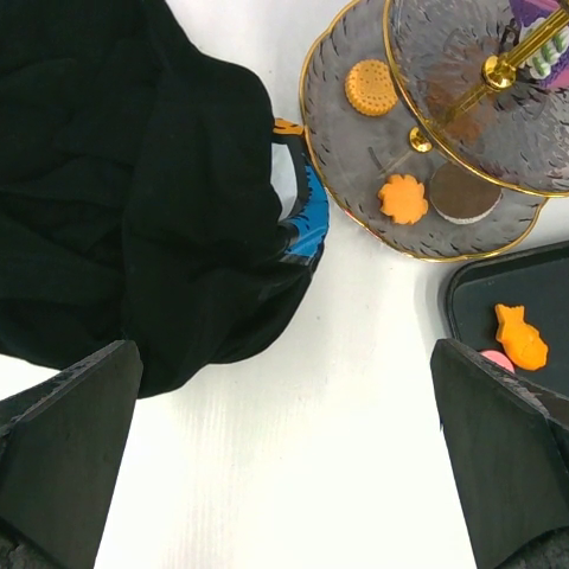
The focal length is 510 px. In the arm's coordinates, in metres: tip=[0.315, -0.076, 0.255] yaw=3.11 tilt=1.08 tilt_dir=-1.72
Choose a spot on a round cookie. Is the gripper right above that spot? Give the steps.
Round cookie: at (372, 95)
Spot straight below the gripper: (215, 370)
Gap right in the picture ~ 0.125 m
Gap up in the picture ~ 0.230 m
Picture right, in the arm's axes = (cos(yaw), sin(yaw)) = (cos(3.11), sin(3.11)) = (-1.000, 0.032)
Picture up, in the arm's axes = (-sin(yaw), cos(yaw)) = (-0.032, -1.000)
Move = gap right * picture right + gap up * picture up = 0.125 * (-1.000, 0.032) + 0.230 * (-0.032, -1.000) = (-0.132, -0.226) m
New position = tip + move = (0.315, -0.076) + (-0.132, -0.226) = (0.183, -0.302) m
Length of the move = sqrt((-0.132)**2 + (-0.226)**2) = 0.262 m
Lined up (within 0.02 m)? 0.262 >= 0.02, so no
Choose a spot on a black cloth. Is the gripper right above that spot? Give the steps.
Black cloth: at (100, 236)
Spot straight below the gripper: (215, 370)
Gap right in the picture ~ -0.081 m
Gap up in the picture ~ 0.083 m
Picture right, in the arm's axes = (cos(yaw), sin(yaw)) = (cos(3.11), sin(3.11)) = (-1.000, 0.032)
Picture up, in the arm's axes = (-sin(yaw), cos(yaw)) = (-0.032, -1.000)
Move = gap right * picture right + gap up * picture up = -0.081 * (-1.000, 0.032) + 0.083 * (-0.032, -1.000) = (0.078, -0.086) m
New position = tip + move = (0.315, -0.076) + (0.078, -0.086) = (0.393, -0.162) m
Length of the move = sqrt(0.078**2 + (-0.086)**2) = 0.116 m
Lined up (within 0.02 m)? 0.116 >= 0.02, so no
